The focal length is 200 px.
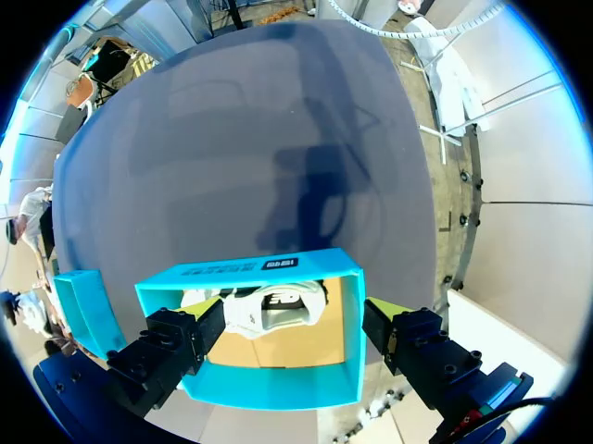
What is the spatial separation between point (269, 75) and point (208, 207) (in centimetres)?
33.1

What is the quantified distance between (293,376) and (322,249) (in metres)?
0.313

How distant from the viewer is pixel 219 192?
0.372 metres

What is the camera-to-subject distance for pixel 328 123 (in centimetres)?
35.4

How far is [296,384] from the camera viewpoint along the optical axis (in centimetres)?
33.3

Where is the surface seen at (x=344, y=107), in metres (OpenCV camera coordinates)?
(0.103, -0.250, 0.350)

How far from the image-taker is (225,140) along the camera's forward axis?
1.192 feet

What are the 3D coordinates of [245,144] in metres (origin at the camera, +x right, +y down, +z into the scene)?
(-0.101, -0.165, 0.363)

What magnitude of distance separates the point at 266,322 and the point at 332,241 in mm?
192

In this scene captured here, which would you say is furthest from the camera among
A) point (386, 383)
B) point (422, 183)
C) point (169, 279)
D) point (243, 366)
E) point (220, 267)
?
point (386, 383)

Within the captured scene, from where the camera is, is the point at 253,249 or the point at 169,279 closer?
the point at 169,279

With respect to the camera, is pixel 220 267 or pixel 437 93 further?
pixel 437 93

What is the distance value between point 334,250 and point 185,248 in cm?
31.5

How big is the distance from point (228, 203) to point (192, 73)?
1.286 feet

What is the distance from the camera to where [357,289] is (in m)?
0.245

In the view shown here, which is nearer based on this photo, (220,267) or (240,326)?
(240,326)

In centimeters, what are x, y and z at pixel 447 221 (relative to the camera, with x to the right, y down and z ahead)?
(108.5, -3.4, 109.4)

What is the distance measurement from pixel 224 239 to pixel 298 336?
0.264m

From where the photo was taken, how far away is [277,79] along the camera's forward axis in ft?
1.144

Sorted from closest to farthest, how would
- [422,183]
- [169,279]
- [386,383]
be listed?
[169,279] < [422,183] < [386,383]

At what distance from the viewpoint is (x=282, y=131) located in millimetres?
359

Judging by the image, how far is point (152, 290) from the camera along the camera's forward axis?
28.3 centimetres

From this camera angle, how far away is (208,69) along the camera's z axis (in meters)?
0.348
